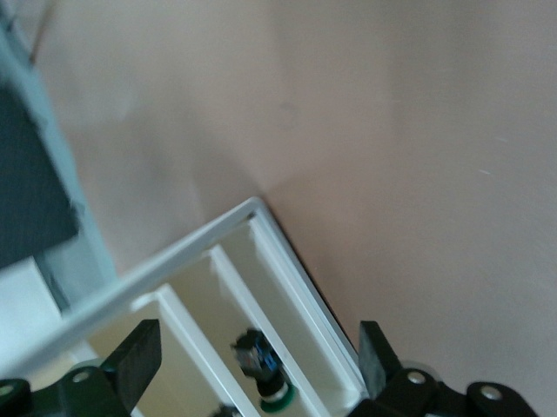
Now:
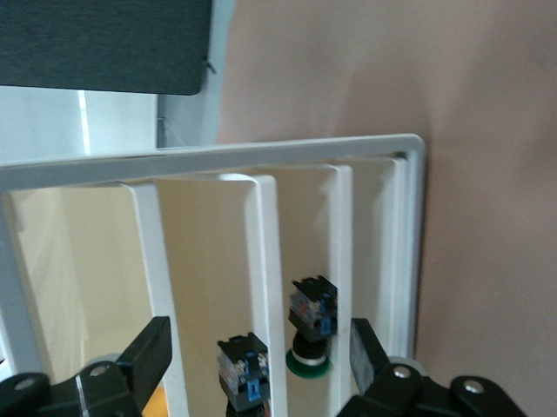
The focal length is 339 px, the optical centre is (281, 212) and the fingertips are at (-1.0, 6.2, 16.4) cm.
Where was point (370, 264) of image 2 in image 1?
[279, 297]
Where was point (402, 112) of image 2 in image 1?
[238, 185]
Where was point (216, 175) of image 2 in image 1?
[128, 310]
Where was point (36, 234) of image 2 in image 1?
out of view
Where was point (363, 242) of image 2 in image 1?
[265, 285]
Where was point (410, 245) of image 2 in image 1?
[294, 268]
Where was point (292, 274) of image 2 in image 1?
[227, 342]
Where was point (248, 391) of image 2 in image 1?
out of view
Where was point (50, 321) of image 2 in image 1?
out of view
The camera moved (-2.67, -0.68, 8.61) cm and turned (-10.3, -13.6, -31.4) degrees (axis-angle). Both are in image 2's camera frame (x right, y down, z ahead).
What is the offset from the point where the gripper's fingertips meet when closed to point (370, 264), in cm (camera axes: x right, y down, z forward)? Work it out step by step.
Same point in image 1: (279, 297)
Lens distortion: small
With the camera's turn undone = (279, 297) rotated by (10.3, 13.6, 31.4) degrees = (328, 246)
Disparity in x = 328 - 370 = -42 px
Pixels from centre = 328 - 281 = 47 px
Depth = (focal length × move right - pixels from centre × move ahead) / disparity = (339 × (-2.67) - 47 × 8.61) / (-42) = (-905.13 - 404.67) / (-42) = -1309.8 / (-42) = 31.2 cm
Right of the camera = (x - centre x) × depth / focal length = (370 - 281) × 31.2 / 339 = 8.2 cm
Down from the camera = (y - centre y) × depth / focal length = (264 - 212) × 31.2 / 339 = 4.8 cm
Offset = (right, down, depth) - fingertips = (8.2, 4.8, 31.2) - (-1.0, 6.2, 16.4) = (9.2, -1.4, 14.8) cm
Between the fingers? no
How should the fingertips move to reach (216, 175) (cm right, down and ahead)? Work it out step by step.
Same point in image 1: (128, 310)
Lens distortion: small, but there's too little parallax to triangulate reliably
Depth by eye ≈ 19.3 cm
Right of the camera = (x - centre x) × depth / focal length = (216 - 281) × 19.3 / 339 = -3.7 cm
Down from the camera = (y - centre y) × depth / focal length = (175 - 212) × 19.3 / 339 = -2.1 cm
Offset = (right, down, depth) - fingertips = (-3.7, -2.1, 19.3) - (-1.0, 6.2, 16.4) = (-2.7, -8.3, 2.9) cm
Between the fingers? no
